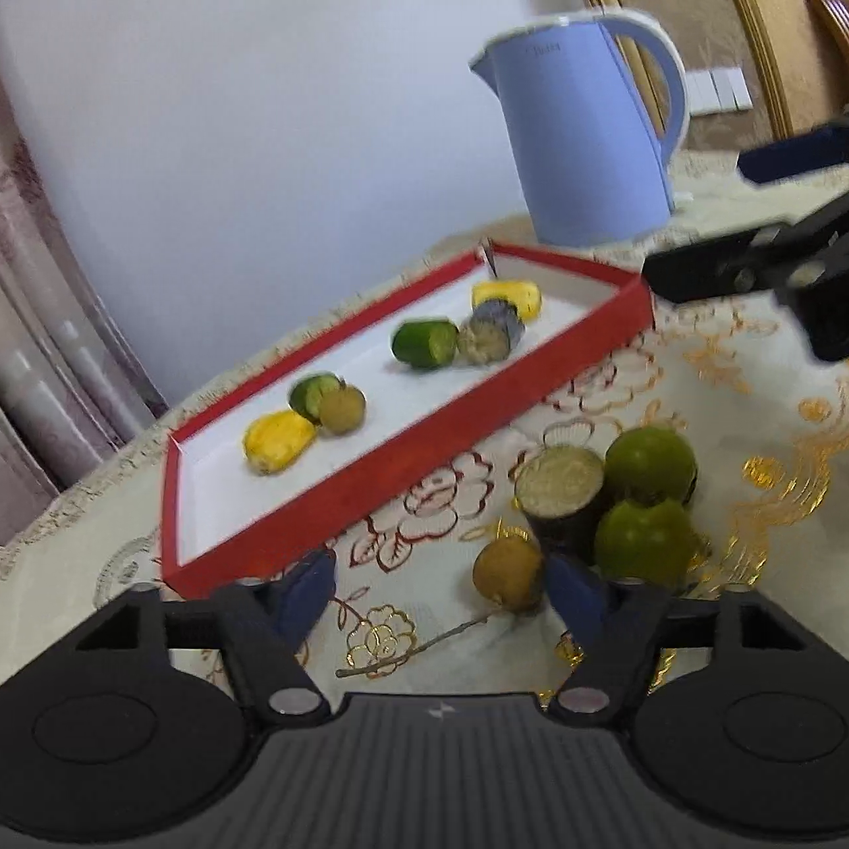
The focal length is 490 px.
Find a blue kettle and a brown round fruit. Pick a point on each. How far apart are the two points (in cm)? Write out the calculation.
Blue kettle: pixel (583, 132), depth: about 37.1 cm
Brown round fruit: pixel (508, 574), depth: about 16.2 cm
Offset across the image: about 33.9 cm
Depth offset = 37.1 - 16.2 = 20.9 cm
Distance = sqrt(offset across the image^2 + depth offset^2) = sqrt(33.9^2 + 20.9^2) = 39.8 cm
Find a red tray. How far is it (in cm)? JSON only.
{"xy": [419, 455], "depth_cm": 23.7}
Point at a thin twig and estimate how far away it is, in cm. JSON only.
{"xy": [415, 651], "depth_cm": 17.1}
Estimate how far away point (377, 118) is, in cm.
86.1
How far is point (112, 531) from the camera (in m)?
0.34
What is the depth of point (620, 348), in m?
0.27
